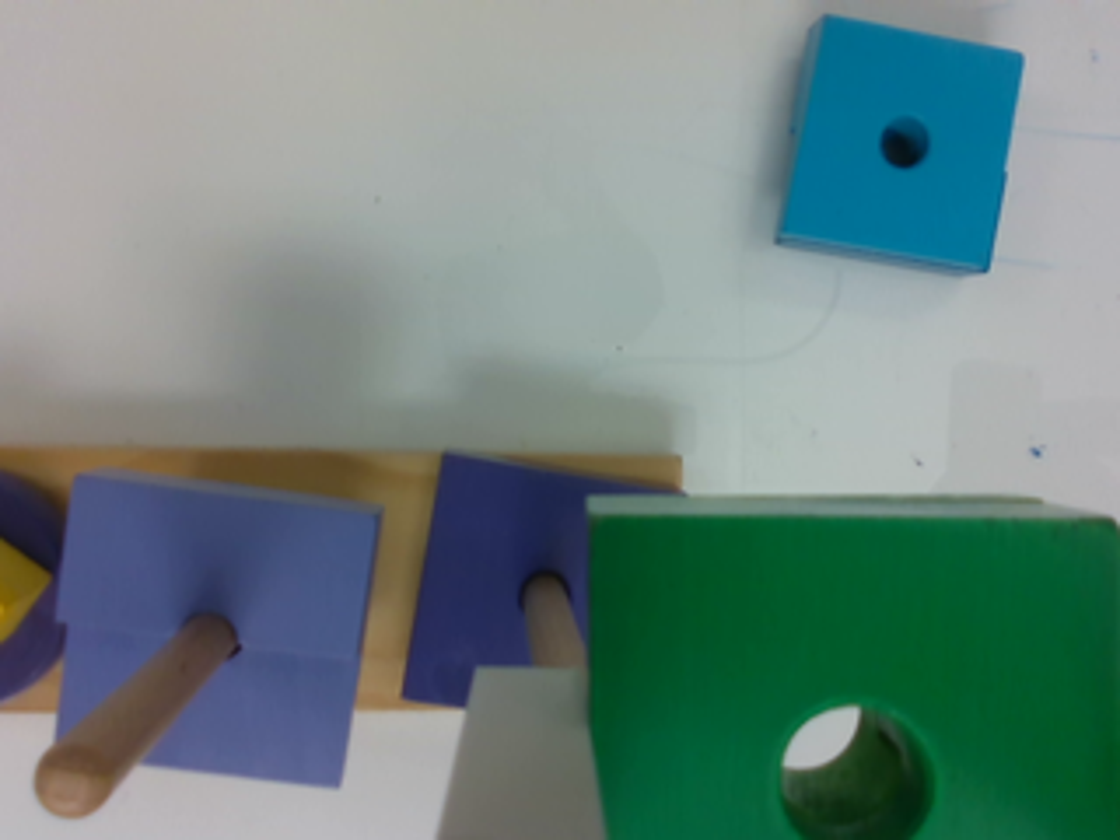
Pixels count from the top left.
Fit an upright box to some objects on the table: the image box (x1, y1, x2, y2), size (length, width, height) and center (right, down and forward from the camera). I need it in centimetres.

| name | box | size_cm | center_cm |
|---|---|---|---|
| blue square block | [777, 18, 1022, 273] | [7.2, 6.9, 2.6] | [10.9, -8.8, 35.8] |

